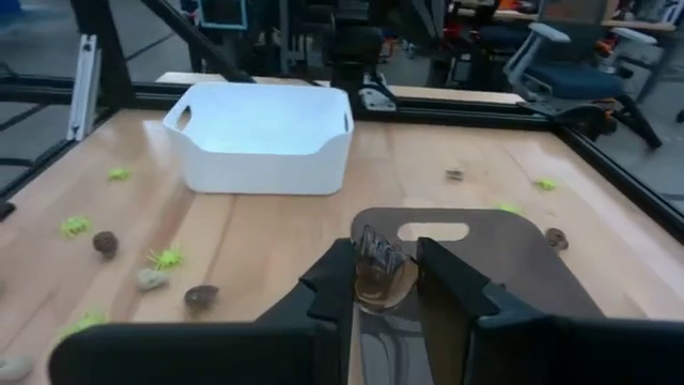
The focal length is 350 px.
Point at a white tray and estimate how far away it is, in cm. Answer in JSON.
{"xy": [262, 142], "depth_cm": 48.1}
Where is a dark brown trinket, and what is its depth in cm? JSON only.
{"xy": [105, 242], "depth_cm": 30.1}
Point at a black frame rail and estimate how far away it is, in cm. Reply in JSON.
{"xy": [124, 94], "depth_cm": 54.2}
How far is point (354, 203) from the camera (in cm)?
39.6
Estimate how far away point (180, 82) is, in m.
0.649
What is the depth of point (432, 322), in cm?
7.8
